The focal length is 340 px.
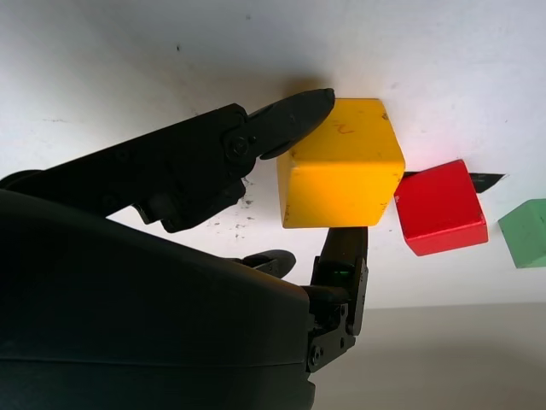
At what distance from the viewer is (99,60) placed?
0.452ft

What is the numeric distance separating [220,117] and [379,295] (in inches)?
24.74

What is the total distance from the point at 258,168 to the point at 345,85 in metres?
0.08

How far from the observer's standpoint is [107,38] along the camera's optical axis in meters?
0.13

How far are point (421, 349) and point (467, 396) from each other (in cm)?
17.8

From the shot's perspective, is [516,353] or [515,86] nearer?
[515,86]

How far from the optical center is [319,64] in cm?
14.6

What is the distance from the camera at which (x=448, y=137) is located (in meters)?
0.20

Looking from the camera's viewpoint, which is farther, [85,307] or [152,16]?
[152,16]

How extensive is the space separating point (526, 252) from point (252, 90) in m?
0.28

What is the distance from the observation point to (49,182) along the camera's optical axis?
66 mm

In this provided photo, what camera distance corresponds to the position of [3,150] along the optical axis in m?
0.18

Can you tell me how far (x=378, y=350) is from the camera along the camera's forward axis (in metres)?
1.04

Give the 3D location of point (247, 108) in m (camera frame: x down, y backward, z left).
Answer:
(-0.049, -0.167, 0.016)

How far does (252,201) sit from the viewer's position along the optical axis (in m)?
0.26

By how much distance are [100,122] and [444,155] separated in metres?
0.20

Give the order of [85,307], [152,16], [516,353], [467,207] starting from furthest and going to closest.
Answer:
1. [516,353]
2. [467,207]
3. [152,16]
4. [85,307]

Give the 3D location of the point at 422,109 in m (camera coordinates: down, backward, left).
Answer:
(-0.050, -0.174, -0.074)

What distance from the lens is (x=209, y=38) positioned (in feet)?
0.43

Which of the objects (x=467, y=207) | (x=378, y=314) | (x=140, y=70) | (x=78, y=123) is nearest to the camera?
(x=140, y=70)

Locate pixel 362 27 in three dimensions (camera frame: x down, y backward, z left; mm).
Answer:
(-70, -131, -32)

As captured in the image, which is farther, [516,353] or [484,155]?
[516,353]

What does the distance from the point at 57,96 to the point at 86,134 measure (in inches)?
1.04
